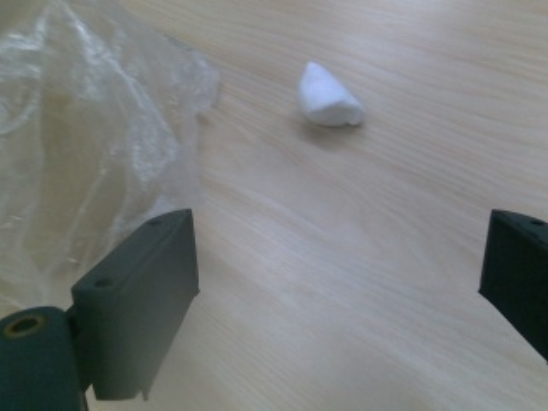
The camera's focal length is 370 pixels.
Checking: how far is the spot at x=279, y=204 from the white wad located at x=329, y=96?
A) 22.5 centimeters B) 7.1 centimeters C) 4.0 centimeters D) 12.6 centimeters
B
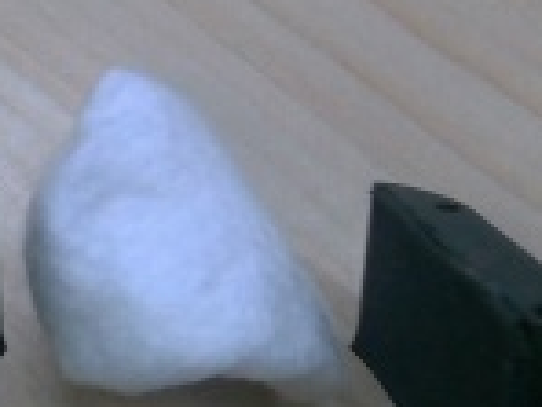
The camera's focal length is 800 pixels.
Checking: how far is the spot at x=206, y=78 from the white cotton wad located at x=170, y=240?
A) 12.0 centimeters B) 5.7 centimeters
B
